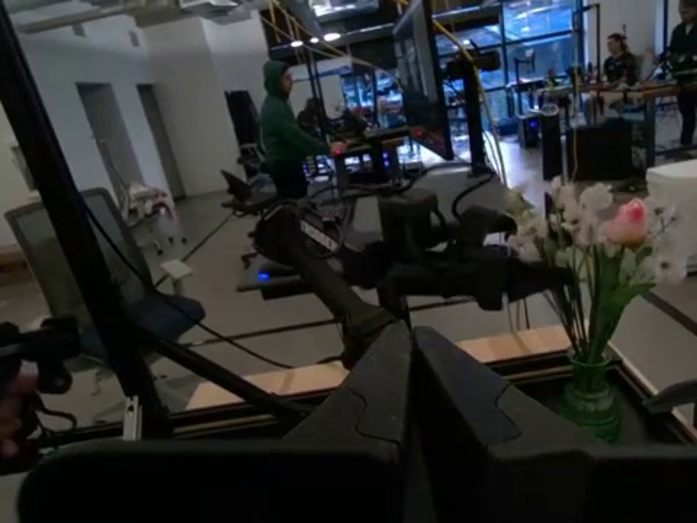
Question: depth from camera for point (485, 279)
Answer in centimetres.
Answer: 49.5 centimetres.

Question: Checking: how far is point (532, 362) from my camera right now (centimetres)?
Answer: 75.8 centimetres.

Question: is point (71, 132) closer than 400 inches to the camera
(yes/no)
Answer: Yes.

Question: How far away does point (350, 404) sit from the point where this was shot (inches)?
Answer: 2.6 inches.

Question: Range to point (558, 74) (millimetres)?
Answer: 4827 millimetres.

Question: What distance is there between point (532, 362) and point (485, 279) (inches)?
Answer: 13.3 inches.

